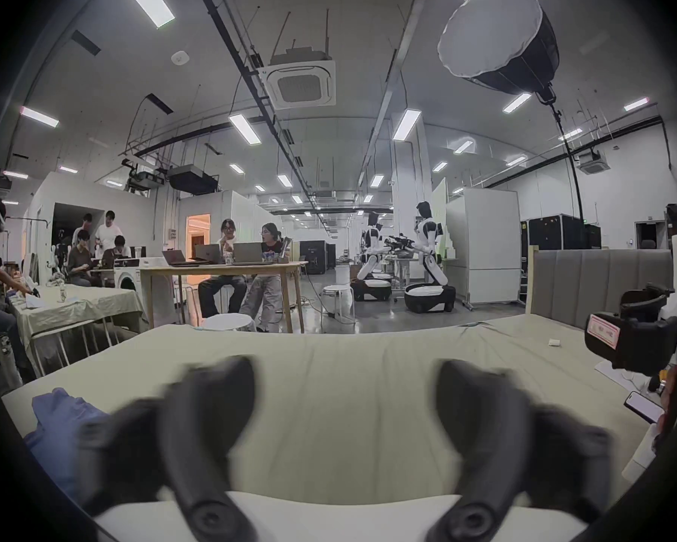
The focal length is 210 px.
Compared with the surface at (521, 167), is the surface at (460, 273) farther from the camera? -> No.
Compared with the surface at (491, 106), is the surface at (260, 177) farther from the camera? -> Yes.
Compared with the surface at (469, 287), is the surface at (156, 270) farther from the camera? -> No.
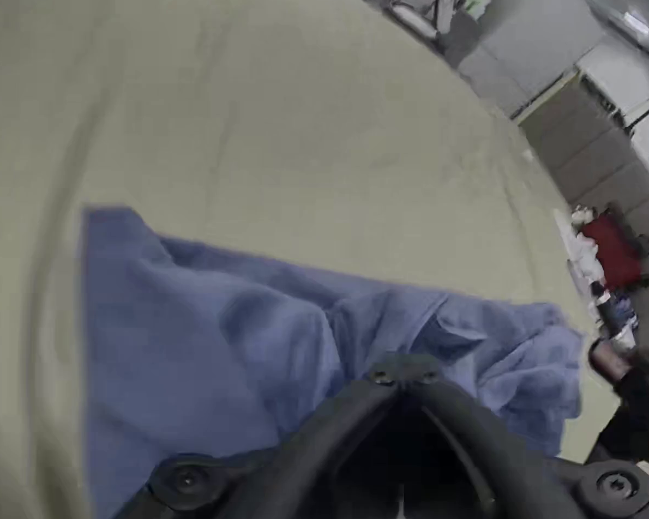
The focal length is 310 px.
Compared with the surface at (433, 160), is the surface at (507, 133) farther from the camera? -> Yes.
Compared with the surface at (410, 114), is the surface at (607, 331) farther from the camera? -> Yes.
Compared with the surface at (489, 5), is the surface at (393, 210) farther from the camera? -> No.
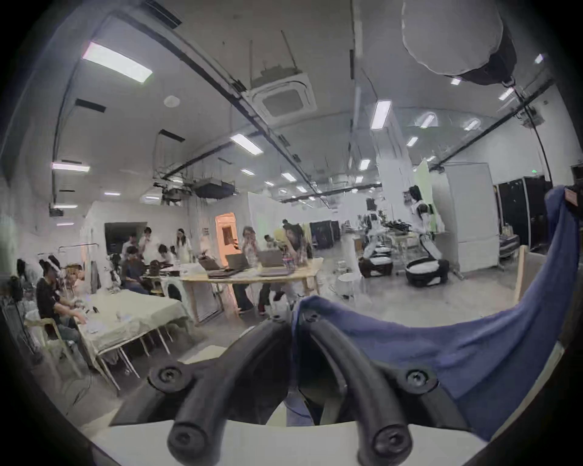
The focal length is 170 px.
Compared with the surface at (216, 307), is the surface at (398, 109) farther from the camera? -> Yes.
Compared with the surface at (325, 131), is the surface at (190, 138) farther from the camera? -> No.
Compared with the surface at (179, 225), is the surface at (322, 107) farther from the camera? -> No.
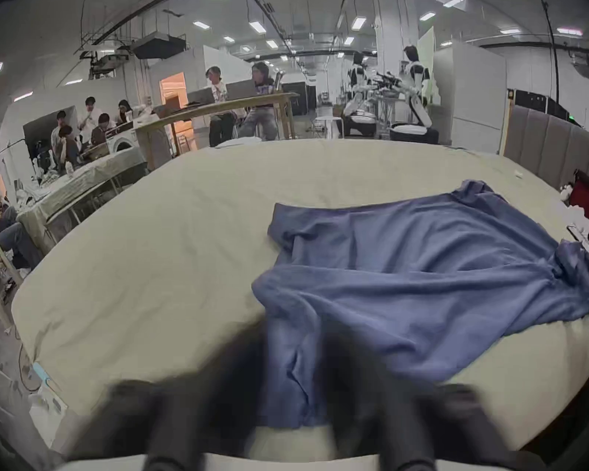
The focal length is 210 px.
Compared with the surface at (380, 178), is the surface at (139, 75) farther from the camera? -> Yes.
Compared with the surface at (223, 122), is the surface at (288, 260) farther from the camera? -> No.
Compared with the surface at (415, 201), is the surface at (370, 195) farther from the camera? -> Yes.
